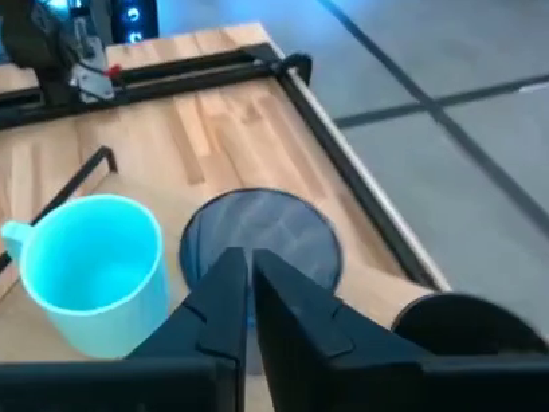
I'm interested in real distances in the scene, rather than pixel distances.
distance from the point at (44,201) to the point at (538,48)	2.84 m
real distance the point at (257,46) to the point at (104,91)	0.30 m
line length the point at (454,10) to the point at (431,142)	1.30 m
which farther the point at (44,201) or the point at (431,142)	the point at (431,142)
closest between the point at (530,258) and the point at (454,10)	the point at (530,258)
